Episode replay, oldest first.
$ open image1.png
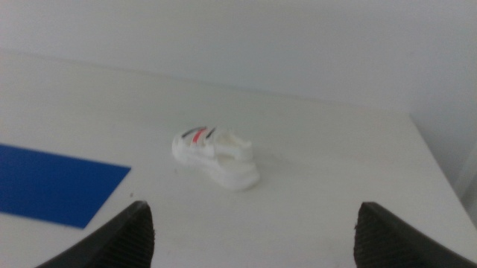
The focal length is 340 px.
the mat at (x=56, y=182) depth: 35.6 centimetres
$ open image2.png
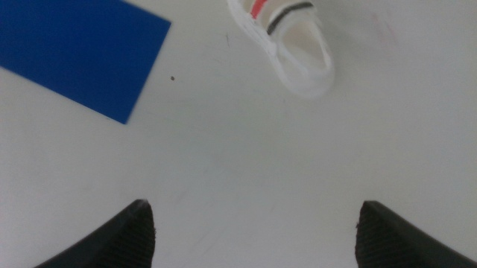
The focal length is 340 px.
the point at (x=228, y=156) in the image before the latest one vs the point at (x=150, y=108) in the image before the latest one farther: the point at (x=150, y=108) in the image before the latest one
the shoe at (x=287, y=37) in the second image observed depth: 30.5 centimetres
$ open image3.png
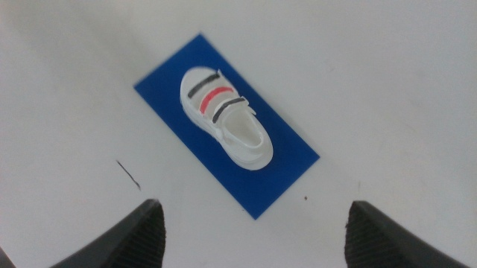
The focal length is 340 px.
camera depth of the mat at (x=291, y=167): 37.0 centimetres
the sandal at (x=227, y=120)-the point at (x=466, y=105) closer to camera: the sandal at (x=227, y=120)
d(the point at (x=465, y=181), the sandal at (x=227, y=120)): 27.4 centimetres
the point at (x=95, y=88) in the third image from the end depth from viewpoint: 55.9 centimetres
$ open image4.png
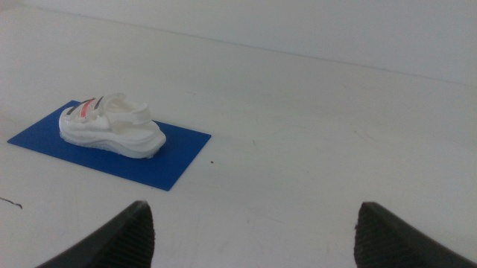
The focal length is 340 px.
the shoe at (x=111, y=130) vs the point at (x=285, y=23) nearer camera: the shoe at (x=111, y=130)
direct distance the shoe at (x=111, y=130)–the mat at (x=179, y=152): 7.1 centimetres
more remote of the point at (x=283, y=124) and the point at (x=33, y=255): the point at (x=283, y=124)
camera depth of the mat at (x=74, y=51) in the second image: 31.2 centimetres
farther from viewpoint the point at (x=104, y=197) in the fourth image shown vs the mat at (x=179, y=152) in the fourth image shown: the mat at (x=179, y=152) in the fourth image shown
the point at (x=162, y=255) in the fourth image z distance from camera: 26.5 centimetres
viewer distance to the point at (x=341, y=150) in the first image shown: 48.8 centimetres
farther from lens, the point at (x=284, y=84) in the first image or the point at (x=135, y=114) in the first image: the point at (x=284, y=84) in the first image
